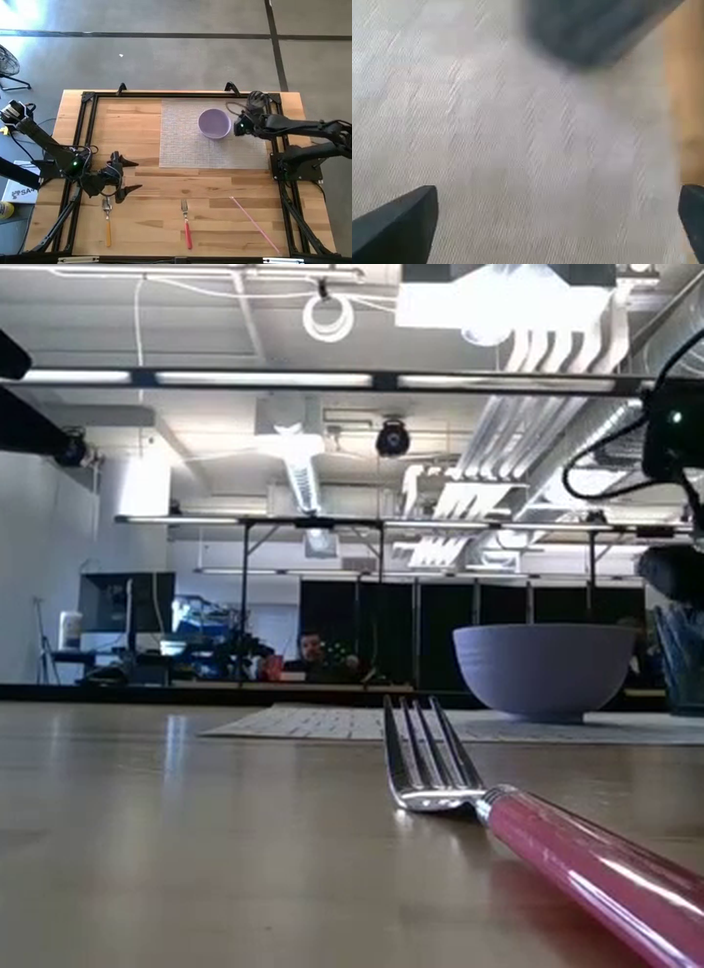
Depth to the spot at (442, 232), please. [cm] 15.8 centimeters
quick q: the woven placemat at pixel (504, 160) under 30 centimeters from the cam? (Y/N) Y
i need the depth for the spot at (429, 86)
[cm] 17.6 centimeters
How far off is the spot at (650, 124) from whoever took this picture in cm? 17.8 centimeters
